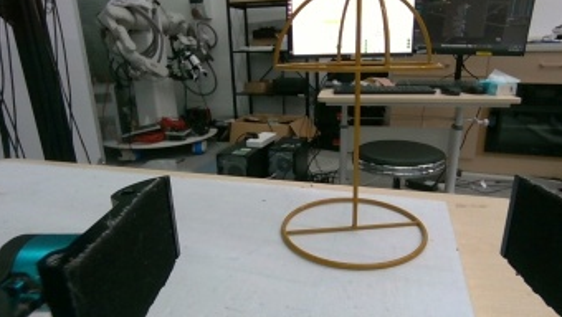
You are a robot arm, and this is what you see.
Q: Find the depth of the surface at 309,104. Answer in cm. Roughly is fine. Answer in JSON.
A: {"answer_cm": 314}
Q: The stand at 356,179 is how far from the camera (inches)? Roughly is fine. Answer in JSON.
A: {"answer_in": 15}
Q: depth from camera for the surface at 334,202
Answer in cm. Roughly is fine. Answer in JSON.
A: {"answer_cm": 47}
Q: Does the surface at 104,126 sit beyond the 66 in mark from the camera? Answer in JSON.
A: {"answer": true}
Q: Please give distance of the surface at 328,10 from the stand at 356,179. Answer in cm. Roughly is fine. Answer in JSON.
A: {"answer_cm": 154}
